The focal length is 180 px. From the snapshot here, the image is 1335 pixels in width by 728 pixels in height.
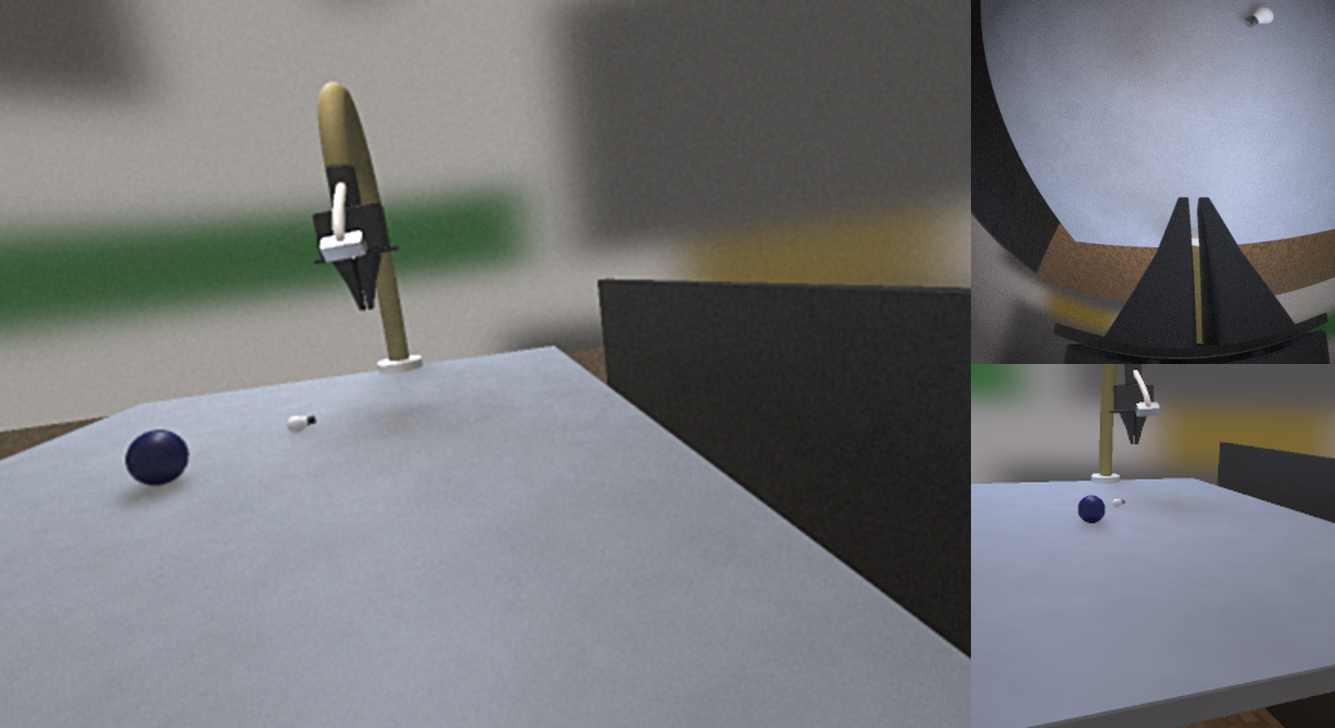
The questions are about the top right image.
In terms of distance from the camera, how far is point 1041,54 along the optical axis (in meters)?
0.169

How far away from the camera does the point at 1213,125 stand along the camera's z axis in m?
0.210

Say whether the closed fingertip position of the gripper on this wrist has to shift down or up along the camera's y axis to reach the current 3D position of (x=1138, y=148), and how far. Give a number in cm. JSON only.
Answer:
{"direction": "up", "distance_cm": 6.1}

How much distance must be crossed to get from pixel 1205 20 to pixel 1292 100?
0.145 meters

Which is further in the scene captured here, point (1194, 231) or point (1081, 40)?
point (1194, 231)

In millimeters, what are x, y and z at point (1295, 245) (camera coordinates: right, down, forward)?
(1621, 748, 1524)

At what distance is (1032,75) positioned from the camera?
0.189 m

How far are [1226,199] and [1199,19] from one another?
26.9cm

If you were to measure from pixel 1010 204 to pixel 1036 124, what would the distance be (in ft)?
0.811

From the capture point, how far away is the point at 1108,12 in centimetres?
13.5

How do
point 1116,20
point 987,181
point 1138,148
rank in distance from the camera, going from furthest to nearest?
point 987,181
point 1138,148
point 1116,20

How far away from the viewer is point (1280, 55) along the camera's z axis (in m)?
0.133

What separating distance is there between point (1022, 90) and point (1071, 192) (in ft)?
0.678

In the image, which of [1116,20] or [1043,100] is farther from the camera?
[1043,100]

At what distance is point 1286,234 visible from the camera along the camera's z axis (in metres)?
0.334

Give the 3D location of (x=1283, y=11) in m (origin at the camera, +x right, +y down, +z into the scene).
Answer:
(0.138, -0.195, 0.096)

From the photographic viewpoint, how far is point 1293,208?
0.278 metres

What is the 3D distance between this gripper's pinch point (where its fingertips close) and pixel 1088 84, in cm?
19.4

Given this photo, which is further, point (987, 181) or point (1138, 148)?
point (987, 181)

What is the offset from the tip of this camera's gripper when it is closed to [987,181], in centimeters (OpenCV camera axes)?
(-39.9, -1.5, 17.5)

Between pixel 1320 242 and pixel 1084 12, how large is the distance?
275.7cm

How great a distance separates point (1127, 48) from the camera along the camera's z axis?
16.4 cm

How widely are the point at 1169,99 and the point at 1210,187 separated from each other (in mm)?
151

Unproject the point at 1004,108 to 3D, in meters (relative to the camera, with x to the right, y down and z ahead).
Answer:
(-0.269, -0.126, 0.225)

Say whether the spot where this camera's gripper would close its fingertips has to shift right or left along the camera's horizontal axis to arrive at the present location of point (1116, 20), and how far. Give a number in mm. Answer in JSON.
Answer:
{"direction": "left", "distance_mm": 73}

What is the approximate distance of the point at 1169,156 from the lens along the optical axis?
0.249 m

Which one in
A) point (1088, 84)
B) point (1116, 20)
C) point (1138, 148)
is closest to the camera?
point (1116, 20)
